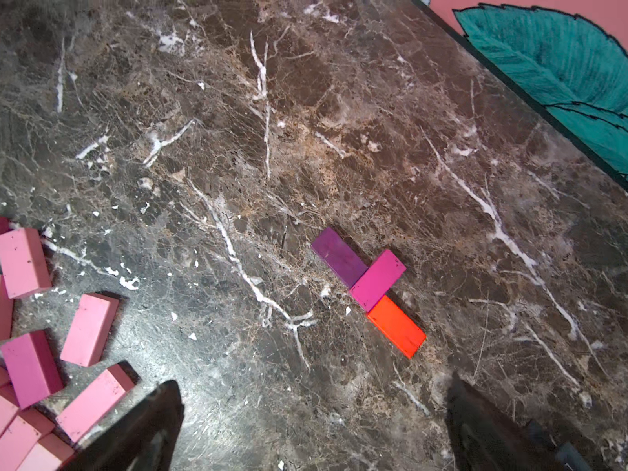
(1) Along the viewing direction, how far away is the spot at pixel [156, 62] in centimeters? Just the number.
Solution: 30.9
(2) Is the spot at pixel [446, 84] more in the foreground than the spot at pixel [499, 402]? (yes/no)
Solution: No.
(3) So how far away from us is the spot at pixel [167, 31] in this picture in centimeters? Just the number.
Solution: 31.5
